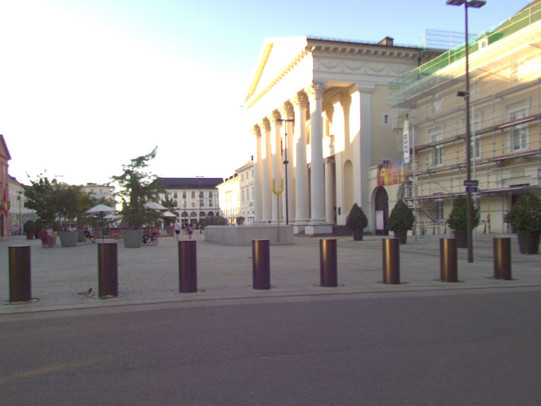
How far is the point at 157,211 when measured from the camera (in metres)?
30.4

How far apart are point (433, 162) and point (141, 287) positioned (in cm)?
3174

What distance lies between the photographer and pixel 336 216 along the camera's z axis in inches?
1947

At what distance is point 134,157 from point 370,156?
26927 millimetres

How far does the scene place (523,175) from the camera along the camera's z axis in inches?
1110

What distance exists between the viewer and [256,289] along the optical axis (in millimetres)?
8389

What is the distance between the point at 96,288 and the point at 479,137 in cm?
2962

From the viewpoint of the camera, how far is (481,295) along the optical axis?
8.36 m

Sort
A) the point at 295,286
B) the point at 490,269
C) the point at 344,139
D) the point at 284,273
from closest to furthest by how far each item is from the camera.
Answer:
the point at 295,286, the point at 284,273, the point at 490,269, the point at 344,139

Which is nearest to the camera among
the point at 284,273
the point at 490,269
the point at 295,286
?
the point at 295,286

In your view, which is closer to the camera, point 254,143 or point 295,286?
point 295,286

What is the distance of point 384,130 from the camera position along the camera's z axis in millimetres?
46373

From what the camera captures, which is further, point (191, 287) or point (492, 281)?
point (492, 281)

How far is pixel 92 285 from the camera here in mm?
9221

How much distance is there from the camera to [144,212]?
83.3ft

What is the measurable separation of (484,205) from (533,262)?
16010mm

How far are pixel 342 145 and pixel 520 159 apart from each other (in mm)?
21689

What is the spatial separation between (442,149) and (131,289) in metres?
31.2

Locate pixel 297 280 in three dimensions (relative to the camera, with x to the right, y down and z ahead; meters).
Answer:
(0.64, 1.81, 10.30)

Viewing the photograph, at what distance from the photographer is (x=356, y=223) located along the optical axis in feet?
113

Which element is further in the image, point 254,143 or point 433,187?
point 254,143

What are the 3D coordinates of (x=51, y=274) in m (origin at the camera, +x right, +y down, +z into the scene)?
(-6.41, 2.05, 11.75)

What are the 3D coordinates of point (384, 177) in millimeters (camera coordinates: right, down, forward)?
(10810, -2375, 42363)
